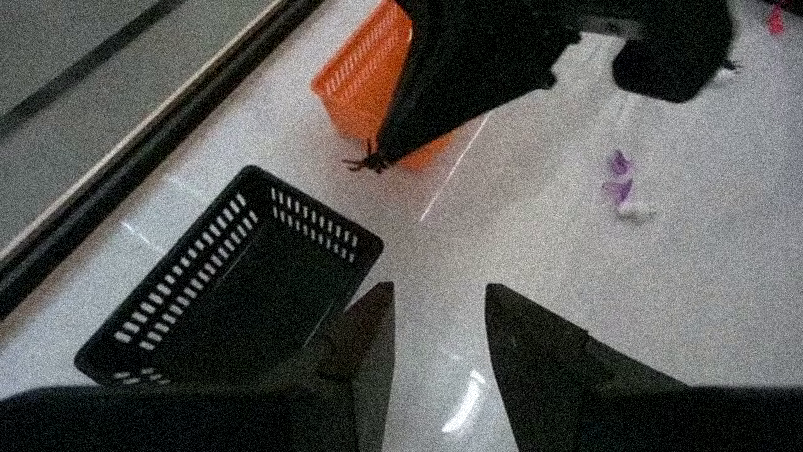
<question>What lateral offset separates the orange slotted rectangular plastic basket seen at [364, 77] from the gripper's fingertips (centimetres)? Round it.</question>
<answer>5 left</answer>
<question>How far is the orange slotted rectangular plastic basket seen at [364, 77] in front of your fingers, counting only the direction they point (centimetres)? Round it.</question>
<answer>30</answer>
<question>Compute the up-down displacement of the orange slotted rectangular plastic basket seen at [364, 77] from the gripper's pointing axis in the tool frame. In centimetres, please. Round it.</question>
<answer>6 up</answer>
